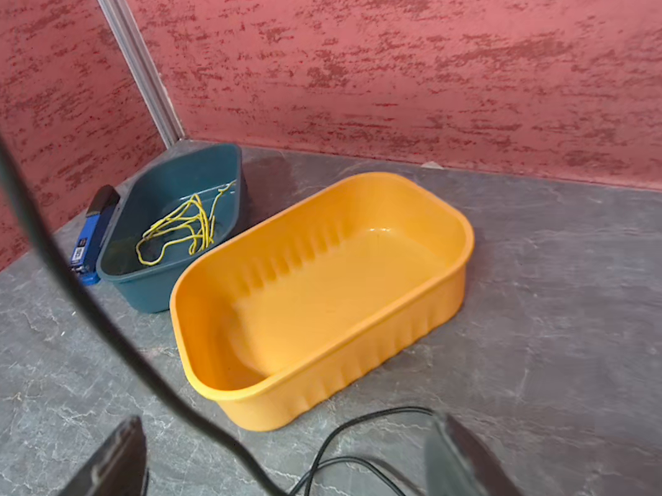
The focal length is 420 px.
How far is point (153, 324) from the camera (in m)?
0.452
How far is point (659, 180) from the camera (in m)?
0.401
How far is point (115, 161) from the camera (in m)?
0.840
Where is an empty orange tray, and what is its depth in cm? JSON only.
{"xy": [368, 356], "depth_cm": 31.1}
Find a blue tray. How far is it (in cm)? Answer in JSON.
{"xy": [135, 285], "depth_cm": 42.5}
